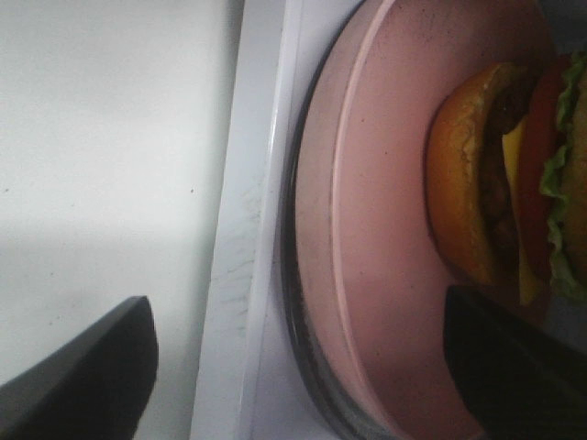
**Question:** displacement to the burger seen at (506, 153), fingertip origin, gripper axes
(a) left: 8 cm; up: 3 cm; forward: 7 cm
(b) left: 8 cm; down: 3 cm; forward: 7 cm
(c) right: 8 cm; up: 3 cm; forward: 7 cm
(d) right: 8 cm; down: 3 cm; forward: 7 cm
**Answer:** c

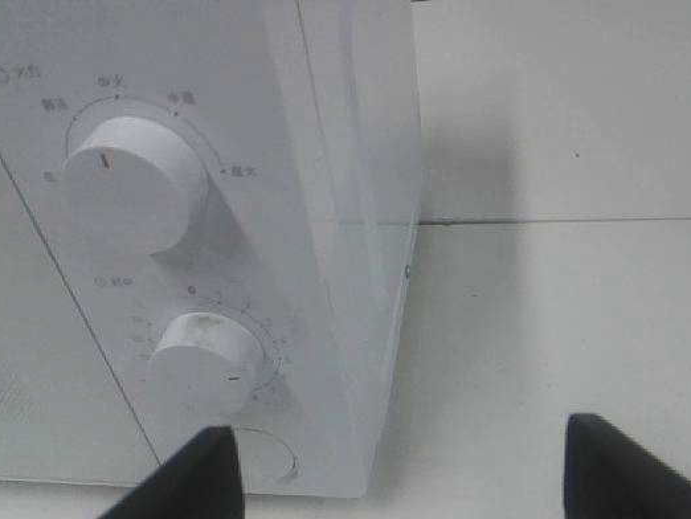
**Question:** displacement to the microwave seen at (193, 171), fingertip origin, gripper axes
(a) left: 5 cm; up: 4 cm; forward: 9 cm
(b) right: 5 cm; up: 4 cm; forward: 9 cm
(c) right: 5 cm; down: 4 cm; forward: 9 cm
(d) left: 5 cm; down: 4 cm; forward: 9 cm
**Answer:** a

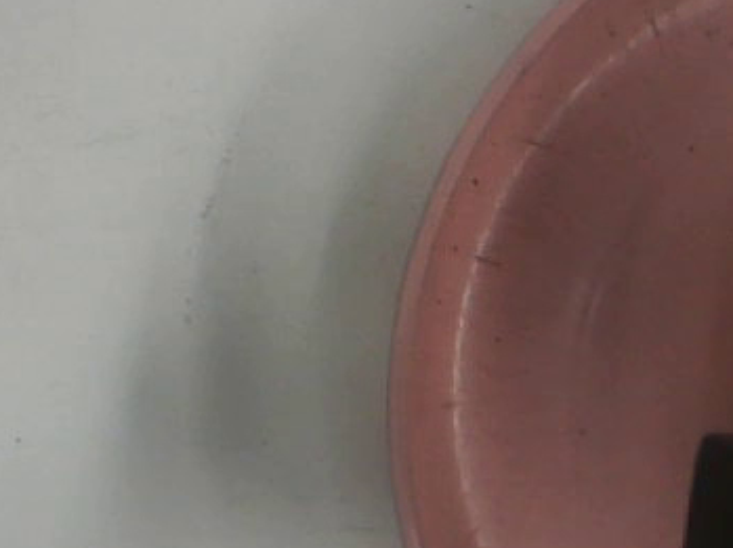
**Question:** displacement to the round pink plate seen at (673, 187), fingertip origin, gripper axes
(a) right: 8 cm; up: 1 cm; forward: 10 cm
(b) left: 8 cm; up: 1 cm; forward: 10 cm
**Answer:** a

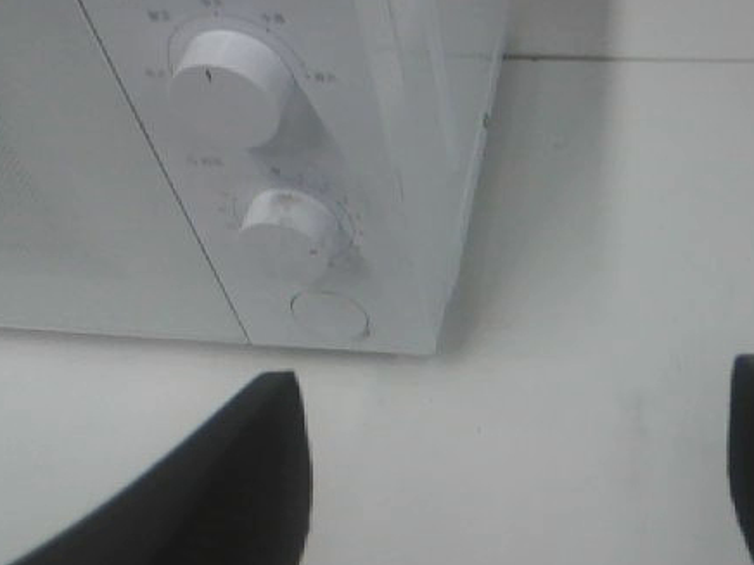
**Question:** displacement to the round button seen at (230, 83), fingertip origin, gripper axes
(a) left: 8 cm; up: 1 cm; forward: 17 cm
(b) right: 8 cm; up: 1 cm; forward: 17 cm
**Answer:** a

